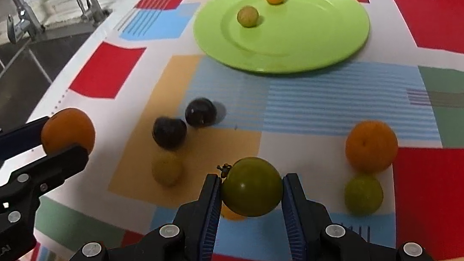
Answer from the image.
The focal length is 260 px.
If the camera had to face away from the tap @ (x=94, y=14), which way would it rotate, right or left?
Right.
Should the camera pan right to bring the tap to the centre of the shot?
No.
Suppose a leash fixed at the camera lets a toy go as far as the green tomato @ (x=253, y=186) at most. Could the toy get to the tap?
No.
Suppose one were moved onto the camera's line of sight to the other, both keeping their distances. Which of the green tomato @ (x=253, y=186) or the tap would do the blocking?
The green tomato.
